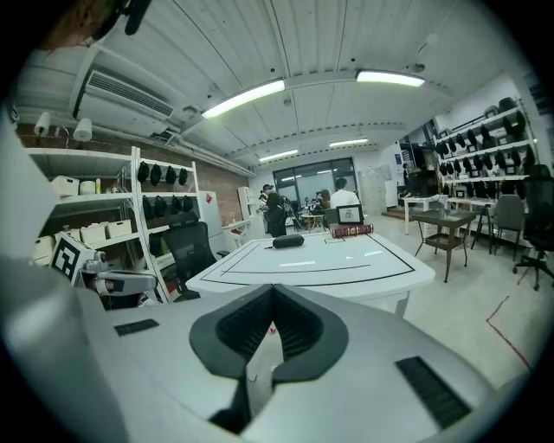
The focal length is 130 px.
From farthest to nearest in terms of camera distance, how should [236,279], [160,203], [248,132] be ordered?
[248,132] → [160,203] → [236,279]

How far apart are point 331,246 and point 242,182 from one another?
5063mm

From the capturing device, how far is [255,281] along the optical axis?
0.397m

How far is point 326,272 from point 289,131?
3803 millimetres

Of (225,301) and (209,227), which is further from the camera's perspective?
(209,227)

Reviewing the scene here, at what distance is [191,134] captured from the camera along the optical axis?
90.42 inches

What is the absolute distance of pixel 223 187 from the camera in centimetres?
382.5

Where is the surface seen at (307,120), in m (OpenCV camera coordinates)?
(0.747, -2.412, 2.692)

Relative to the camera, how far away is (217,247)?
2353 millimetres

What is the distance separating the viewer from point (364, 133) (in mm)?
3184

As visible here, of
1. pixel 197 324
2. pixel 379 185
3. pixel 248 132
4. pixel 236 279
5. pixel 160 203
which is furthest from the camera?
pixel 379 185

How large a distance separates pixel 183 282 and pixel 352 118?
459.5 cm

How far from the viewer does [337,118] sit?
2604 mm

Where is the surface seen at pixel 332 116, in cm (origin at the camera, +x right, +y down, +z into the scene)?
(134.4, -249.3, 252.3)

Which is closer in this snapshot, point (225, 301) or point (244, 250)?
point (225, 301)

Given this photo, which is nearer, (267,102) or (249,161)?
(267,102)

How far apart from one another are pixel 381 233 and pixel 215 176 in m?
4.674

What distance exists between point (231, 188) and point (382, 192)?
5.600 m

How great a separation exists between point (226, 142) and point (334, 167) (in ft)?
12.471

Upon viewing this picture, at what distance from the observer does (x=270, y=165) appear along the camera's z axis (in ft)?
16.164

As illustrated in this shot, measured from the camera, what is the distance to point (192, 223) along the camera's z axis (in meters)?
1.423

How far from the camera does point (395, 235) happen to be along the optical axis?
2301 millimetres

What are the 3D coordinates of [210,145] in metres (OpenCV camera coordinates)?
(-1.787, -1.997, 3.033)
